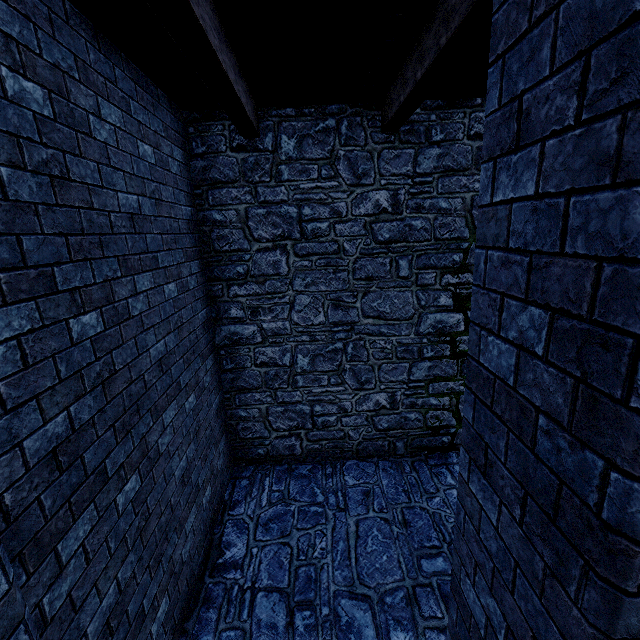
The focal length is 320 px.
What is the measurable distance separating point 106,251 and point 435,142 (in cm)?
458

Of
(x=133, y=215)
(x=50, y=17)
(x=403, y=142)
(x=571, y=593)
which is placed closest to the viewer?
(x=571, y=593)

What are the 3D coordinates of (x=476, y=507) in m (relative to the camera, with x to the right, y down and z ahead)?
(0.84, 1.01, 1.72)

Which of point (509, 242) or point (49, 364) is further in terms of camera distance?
point (49, 364)

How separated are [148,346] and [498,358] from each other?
3.12m

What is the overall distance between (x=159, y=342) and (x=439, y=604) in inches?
173

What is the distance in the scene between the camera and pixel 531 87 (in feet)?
3.70

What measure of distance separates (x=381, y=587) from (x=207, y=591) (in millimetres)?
2160

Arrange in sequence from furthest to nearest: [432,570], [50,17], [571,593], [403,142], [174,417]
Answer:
1. [403,142]
2. [432,570]
3. [174,417]
4. [50,17]
5. [571,593]

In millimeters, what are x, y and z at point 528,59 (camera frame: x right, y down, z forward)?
(740, -925, 1136)

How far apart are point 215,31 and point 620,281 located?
3.12 m

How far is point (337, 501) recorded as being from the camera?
17.1ft

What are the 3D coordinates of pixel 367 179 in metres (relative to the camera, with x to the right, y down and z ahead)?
(0.72, -2.14, 4.87)

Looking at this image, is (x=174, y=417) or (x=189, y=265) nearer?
(x=174, y=417)

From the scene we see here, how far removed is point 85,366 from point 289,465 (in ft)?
15.1

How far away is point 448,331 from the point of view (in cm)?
555

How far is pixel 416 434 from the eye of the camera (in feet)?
19.9

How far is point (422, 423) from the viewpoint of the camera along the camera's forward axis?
6.02m

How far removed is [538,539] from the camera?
4.05ft

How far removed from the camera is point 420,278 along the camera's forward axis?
530 cm

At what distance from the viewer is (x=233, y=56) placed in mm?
3098

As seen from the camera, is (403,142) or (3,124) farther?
(403,142)

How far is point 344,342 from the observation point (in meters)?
5.54
